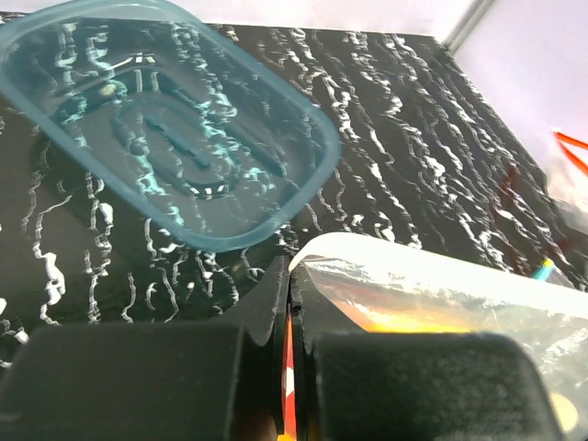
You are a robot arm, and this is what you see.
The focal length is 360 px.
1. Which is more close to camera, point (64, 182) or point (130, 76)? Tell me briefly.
point (64, 182)
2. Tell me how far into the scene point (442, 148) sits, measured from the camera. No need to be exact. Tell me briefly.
Approximately 627 millimeters.
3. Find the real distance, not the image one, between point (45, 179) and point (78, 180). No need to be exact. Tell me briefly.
The distance is about 31 millimeters.
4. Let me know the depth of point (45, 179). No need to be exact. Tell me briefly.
About 379 millimeters.
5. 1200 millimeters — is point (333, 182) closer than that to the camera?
Yes.
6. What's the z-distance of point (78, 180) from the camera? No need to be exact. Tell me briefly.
The depth is 390 millimeters.
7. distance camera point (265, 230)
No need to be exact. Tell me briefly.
I'd say 338 millimeters.
